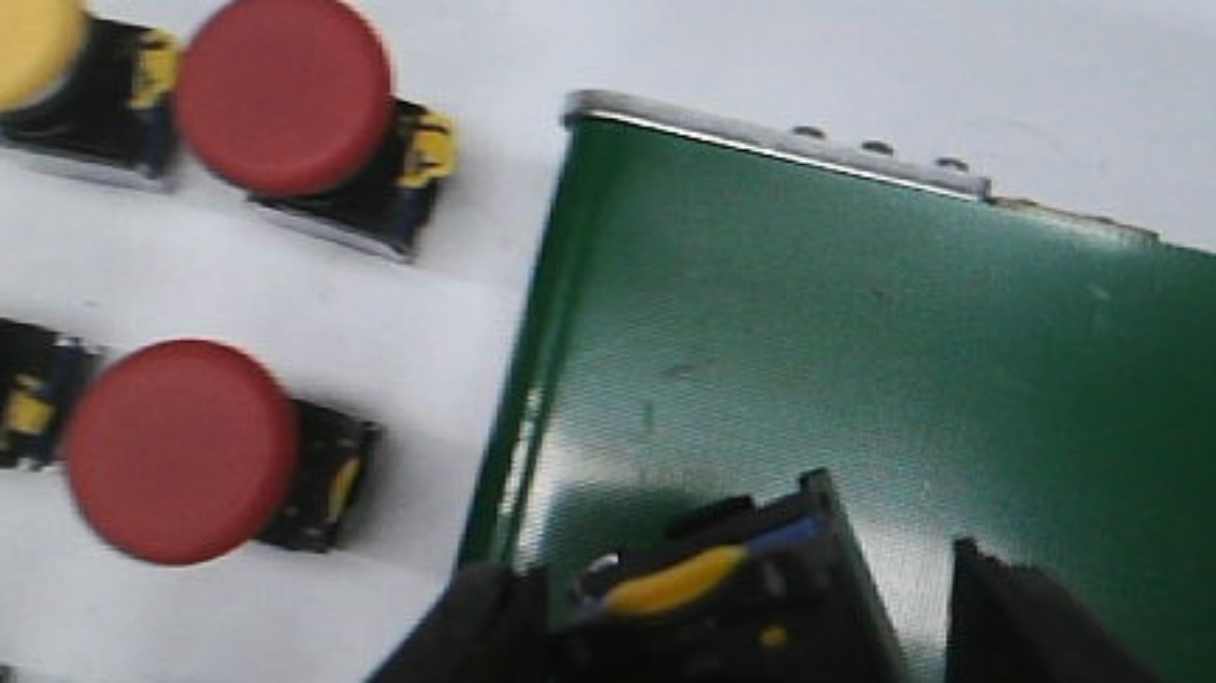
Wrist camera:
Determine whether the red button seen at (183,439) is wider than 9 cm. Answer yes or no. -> no
